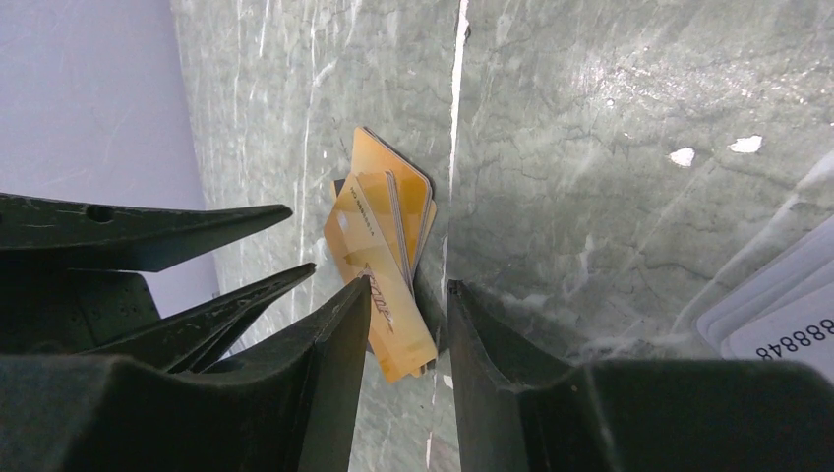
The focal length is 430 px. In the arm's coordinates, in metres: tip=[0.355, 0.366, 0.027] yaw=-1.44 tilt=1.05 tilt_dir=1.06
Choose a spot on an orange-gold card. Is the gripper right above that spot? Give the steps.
Orange-gold card: pixel (397, 336)
Going straight down, the gripper lands at: (445, 276)
Gap right in the picture ≈ -0.022 m
Gap up in the picture ≈ -0.034 m
Picture right, in the arm's axes = (cos(yaw), sin(yaw)) = (cos(-1.44), sin(-1.44)) = (0.130, -0.991)
Picture up, in the arm's axes = (-sin(yaw), cos(yaw)) = (0.991, 0.130)
Move = gap right * picture right + gap up * picture up = -0.022 * (0.130, -0.991) + (-0.034) * (0.991, 0.130) = (-0.037, 0.017) m
Target = tip + move = (0.355, 0.366) + (-0.037, 0.017) = (0.318, 0.383) m
Length of the move = sqrt((-0.037)^2 + 0.017^2) = 0.041 m
Lined up (within 0.02 m)? 0.041 >= 0.02, so no
